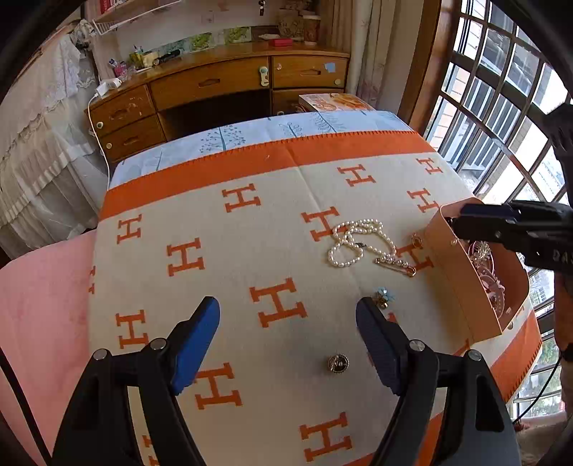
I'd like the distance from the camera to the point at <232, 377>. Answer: 17.5 centimetres
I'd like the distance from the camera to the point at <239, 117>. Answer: 86.9 centimetres
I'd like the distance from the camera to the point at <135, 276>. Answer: 22.5 centimetres
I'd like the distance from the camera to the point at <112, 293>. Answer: 21.1 centimetres
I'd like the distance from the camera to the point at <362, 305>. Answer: 10.6 centimetres
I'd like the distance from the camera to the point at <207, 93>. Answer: 69.7 centimetres
